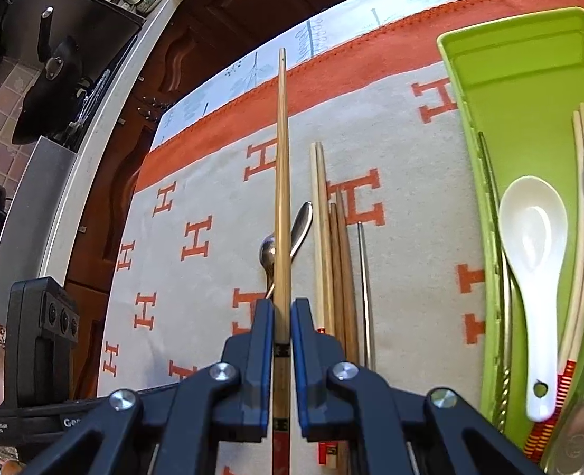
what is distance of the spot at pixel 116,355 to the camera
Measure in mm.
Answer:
I'd estimate 358 millimetres.
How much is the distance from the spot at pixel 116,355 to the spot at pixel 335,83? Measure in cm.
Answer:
Around 41.0 centimetres.
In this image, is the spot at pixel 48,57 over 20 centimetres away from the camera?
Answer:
yes
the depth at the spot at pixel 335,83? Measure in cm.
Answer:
The depth is 27.5 centimetres.
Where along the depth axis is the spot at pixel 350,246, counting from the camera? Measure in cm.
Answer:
Estimated at 21.4 centimetres.
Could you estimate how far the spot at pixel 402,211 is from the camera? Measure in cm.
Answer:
19.8 centimetres.
